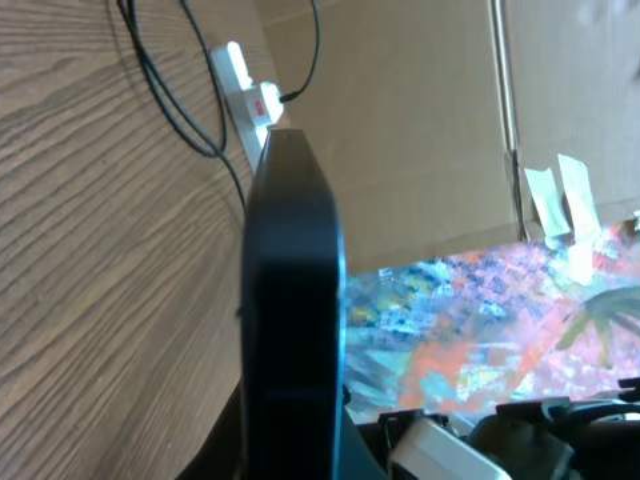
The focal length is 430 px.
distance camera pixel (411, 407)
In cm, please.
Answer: It's roughly 125.4 cm from the lens.
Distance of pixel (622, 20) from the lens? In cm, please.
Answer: Roughly 83.8 cm from the viewpoint.
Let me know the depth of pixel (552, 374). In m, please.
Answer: It's roughly 1.178 m from the lens.
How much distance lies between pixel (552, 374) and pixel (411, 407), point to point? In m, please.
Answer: Estimated: 0.383 m.
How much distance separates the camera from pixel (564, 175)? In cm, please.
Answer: I'd say 95.3 cm.
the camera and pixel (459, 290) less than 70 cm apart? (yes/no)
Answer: no
